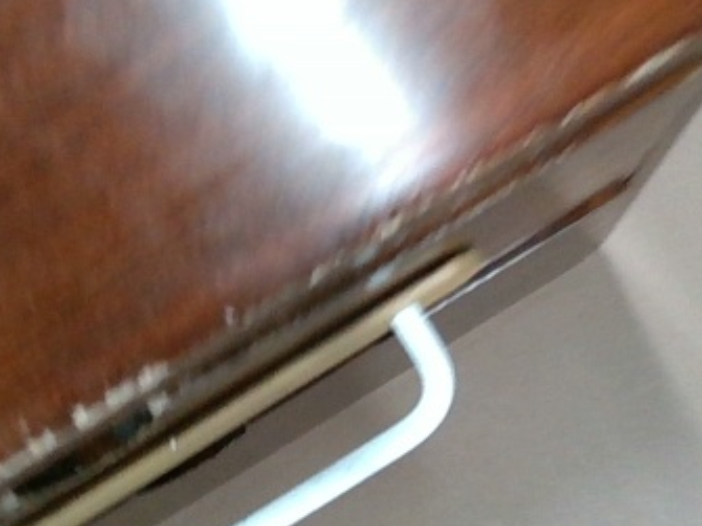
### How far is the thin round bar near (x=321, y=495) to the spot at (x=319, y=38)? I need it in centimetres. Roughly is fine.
11 cm

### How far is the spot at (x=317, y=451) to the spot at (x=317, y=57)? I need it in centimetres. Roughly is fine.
23 cm

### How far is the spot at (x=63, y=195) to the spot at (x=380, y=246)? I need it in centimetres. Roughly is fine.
6 cm

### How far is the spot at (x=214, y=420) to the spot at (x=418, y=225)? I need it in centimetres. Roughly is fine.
8 cm

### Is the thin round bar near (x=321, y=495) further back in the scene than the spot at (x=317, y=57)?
yes

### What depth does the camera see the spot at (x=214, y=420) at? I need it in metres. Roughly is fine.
0.20 m

